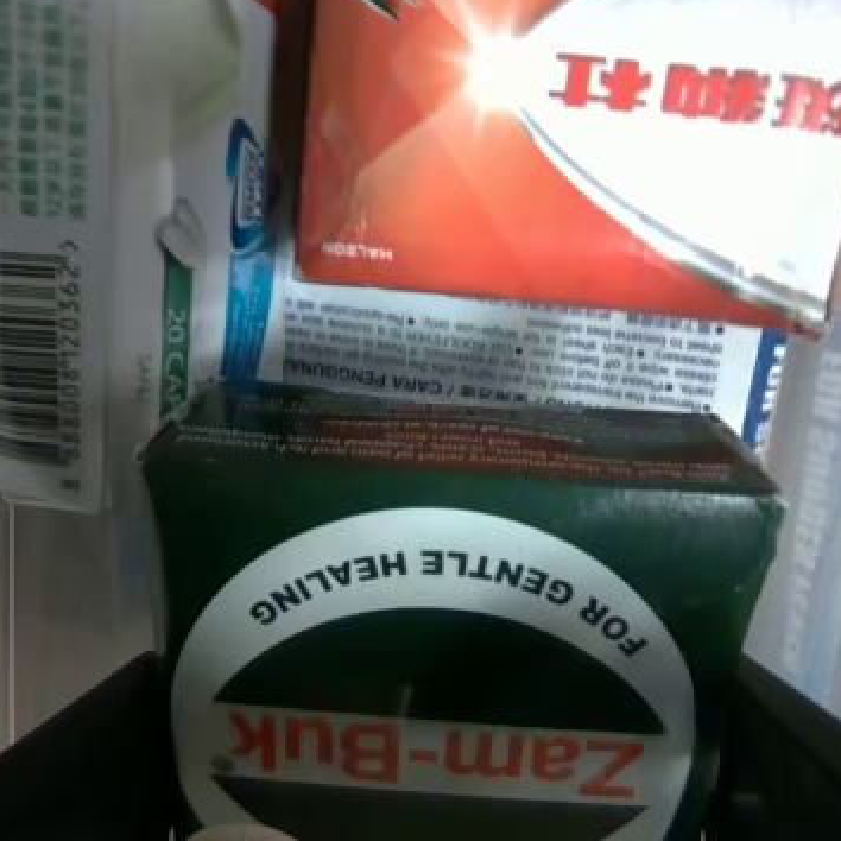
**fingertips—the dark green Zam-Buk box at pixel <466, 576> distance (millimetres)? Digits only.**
26

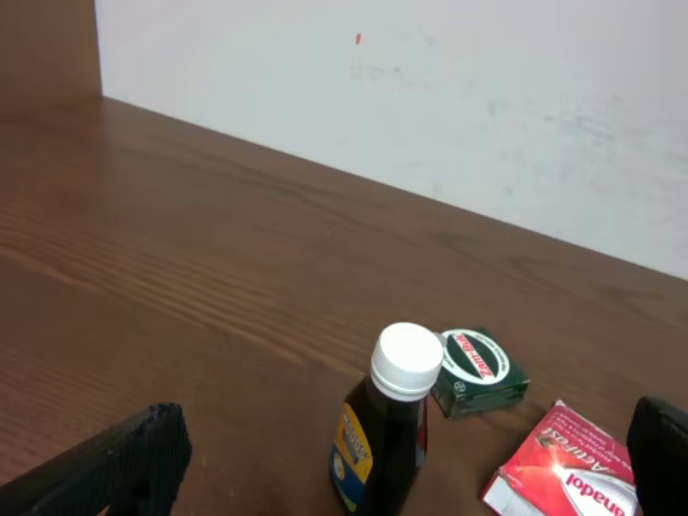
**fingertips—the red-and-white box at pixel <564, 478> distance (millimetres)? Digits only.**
204

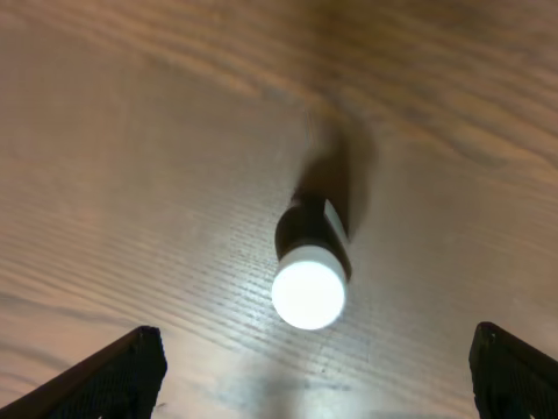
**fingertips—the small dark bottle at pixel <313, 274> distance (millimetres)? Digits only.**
52

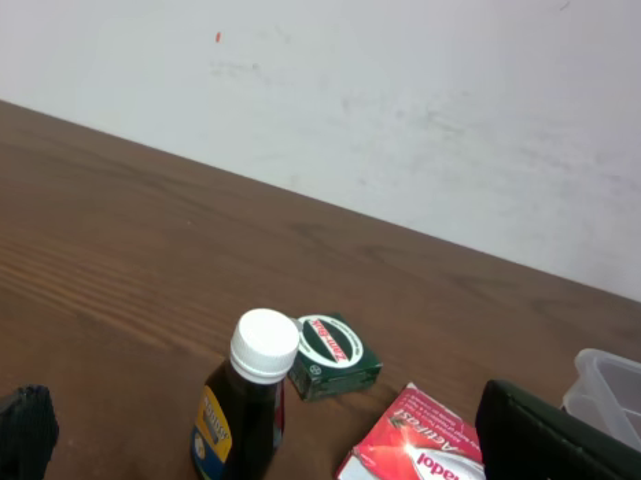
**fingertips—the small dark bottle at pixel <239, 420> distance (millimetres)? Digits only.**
122

